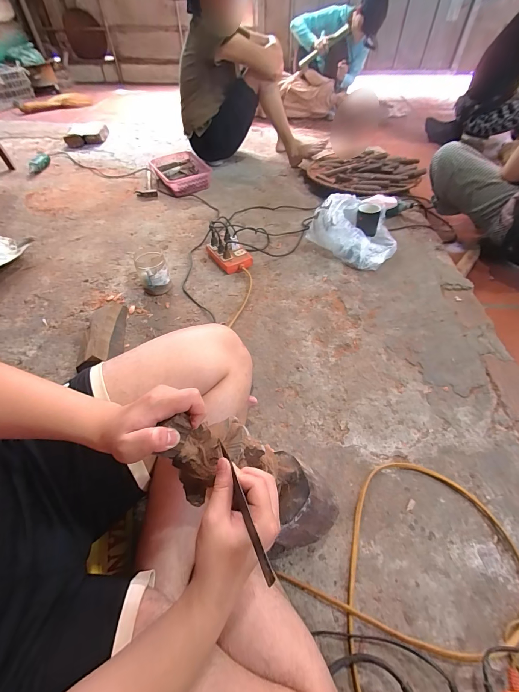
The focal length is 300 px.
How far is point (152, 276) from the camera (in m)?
0.911
